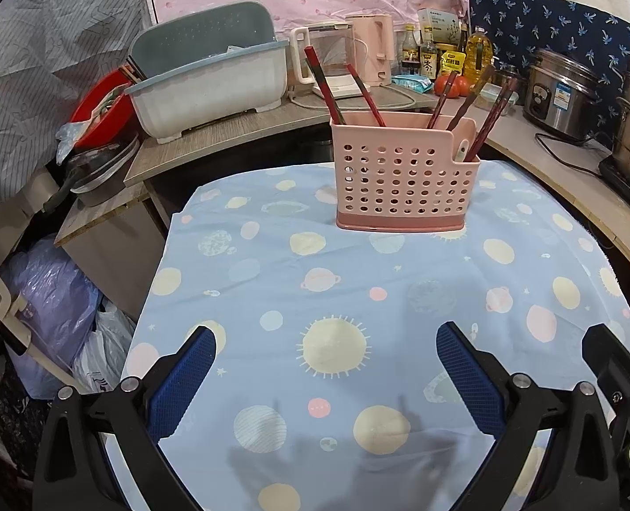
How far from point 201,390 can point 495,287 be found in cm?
34.1

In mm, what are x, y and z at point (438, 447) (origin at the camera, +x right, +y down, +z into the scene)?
(102, 164, 169)

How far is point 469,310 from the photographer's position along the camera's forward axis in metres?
0.256

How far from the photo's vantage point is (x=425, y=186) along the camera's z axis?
301 millimetres

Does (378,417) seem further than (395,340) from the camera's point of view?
No

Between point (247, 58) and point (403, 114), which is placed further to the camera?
point (247, 58)

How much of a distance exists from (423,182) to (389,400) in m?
0.244

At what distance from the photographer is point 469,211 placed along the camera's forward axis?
1.195 ft

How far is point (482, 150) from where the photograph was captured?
1.720 ft

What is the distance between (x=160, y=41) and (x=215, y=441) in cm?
87.5

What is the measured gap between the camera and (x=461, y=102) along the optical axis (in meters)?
0.671

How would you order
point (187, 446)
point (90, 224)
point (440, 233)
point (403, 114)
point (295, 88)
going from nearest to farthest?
point (187, 446) → point (403, 114) → point (440, 233) → point (90, 224) → point (295, 88)

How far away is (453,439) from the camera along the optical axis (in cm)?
17.1

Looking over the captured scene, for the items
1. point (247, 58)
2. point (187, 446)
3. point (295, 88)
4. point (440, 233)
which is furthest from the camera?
point (295, 88)

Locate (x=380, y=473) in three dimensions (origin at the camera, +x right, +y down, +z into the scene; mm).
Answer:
(51, 178, 162)

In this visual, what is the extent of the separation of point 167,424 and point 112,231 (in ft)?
2.342

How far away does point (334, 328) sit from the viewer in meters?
0.266

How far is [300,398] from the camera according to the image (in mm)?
219

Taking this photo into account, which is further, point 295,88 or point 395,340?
point 295,88

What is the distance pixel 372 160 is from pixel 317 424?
0.900 feet

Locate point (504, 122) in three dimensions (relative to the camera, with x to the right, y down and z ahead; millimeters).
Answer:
(531, -373, 558)

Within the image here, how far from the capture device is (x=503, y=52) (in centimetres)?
70.7

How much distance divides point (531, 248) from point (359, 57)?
0.698 m
